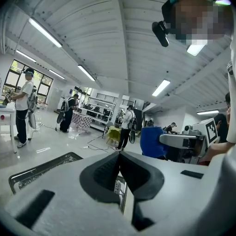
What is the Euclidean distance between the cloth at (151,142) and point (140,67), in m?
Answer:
2.582 meters.
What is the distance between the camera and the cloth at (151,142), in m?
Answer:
0.166 meters.
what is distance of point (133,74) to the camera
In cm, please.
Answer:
246.1 centimeters.
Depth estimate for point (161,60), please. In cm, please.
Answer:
137.3 centimeters.
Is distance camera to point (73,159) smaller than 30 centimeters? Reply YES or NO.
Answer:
NO.
